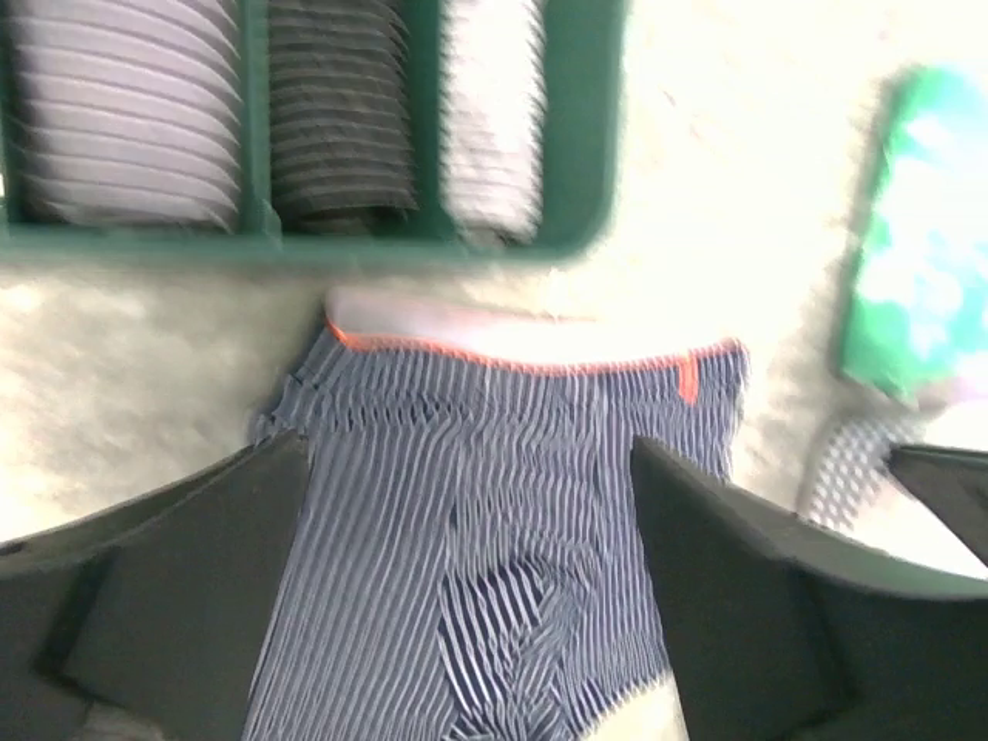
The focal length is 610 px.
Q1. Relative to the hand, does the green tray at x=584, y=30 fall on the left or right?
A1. It's right for the green tray at x=584, y=30.

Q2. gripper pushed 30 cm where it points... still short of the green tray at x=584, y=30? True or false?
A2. False.

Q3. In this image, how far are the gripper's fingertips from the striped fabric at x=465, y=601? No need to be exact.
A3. That's about 8 in.

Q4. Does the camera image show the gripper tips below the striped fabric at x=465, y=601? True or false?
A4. False.

